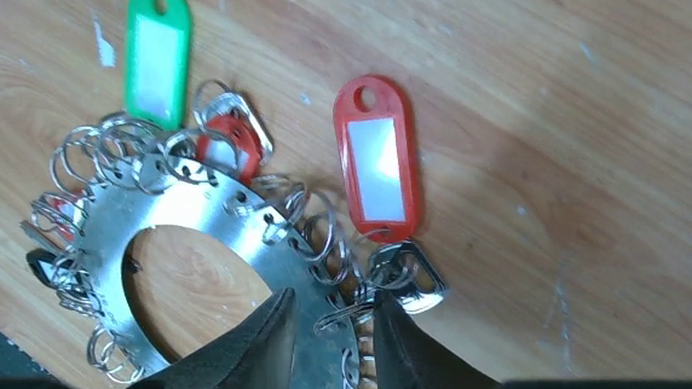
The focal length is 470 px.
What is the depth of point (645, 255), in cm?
11.6
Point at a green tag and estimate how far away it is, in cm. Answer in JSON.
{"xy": [159, 24], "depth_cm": 14.5}
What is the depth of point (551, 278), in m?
0.13
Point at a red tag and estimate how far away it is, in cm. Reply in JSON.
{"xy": [372, 109], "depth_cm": 12.9}
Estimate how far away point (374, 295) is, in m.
0.14
